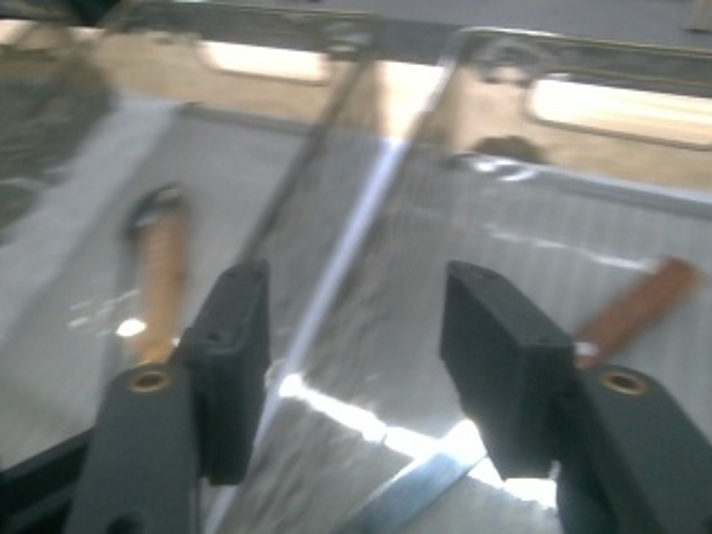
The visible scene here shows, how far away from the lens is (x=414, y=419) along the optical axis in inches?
8.05

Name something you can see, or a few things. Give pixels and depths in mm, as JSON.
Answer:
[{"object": "knife", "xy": [639, 310], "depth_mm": 205}]

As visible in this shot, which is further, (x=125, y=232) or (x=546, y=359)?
(x=125, y=232)

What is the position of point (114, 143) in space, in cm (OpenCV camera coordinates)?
(-16.2, -8.3, 31.0)

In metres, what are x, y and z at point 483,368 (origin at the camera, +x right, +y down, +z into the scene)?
(0.022, 0.017, 0.085)

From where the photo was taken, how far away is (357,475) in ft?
0.636

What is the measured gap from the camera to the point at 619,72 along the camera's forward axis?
0.213 m

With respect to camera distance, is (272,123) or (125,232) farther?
(272,123)

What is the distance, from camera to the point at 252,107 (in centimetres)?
31.2

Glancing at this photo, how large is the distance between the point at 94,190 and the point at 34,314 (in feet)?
0.284

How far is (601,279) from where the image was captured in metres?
0.233

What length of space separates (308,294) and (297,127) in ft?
0.418

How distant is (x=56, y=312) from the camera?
247 millimetres

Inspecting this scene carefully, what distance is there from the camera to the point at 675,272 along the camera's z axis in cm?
21.1

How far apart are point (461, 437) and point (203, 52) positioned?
25.7 centimetres

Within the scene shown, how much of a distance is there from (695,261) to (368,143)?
162 millimetres

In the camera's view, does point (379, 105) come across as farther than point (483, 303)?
Yes

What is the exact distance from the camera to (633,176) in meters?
0.253
